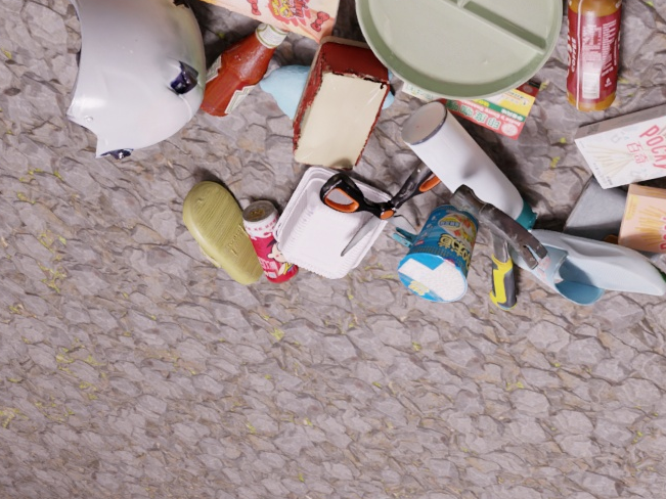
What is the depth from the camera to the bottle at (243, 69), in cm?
118.8
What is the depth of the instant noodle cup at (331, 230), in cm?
134.2
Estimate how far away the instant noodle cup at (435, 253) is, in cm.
128.5
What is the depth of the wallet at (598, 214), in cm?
121.4
